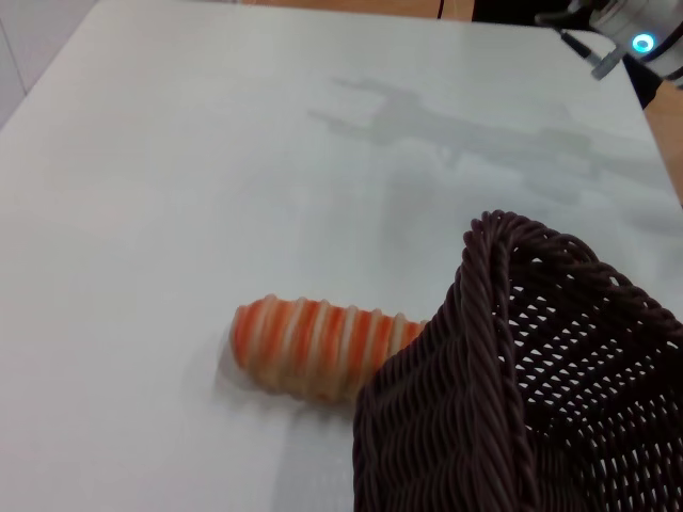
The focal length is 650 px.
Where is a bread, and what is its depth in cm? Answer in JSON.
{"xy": [314, 347], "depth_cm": 39.7}
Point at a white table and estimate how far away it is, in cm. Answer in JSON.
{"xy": [160, 193], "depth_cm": 54.6}
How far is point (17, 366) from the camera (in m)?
0.428
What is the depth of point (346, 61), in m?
0.700
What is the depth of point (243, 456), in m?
0.392
